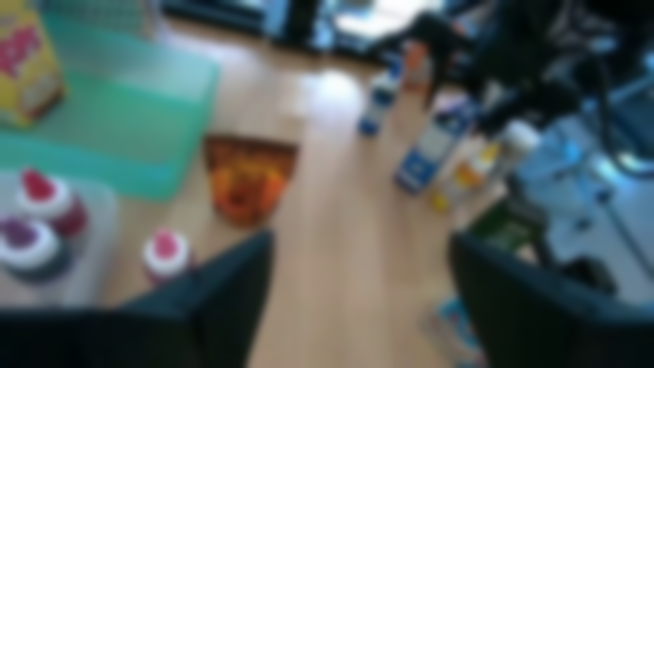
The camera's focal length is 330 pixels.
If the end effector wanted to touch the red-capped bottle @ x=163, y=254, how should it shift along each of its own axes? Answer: Left by 12.2 centimeters; down by 6.3 centimeters; forward by 9.6 centimeters.
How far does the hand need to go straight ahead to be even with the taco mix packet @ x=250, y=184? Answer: 19.8 centimeters.
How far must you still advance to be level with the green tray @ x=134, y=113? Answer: 32.2 centimeters.
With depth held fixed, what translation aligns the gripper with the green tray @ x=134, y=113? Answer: Left by 25.8 centimeters; up by 0.2 centimeters.
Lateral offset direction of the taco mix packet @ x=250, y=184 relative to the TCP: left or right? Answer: Left.
